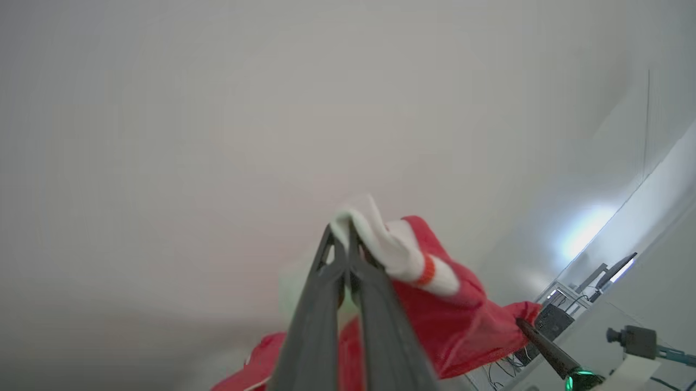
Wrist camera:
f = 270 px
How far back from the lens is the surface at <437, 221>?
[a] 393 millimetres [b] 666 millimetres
a

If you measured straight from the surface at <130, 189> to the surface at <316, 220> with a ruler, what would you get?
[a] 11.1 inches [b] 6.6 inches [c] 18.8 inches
b

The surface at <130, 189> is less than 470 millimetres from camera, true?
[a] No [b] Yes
b

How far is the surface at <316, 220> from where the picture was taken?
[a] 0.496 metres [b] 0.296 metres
b

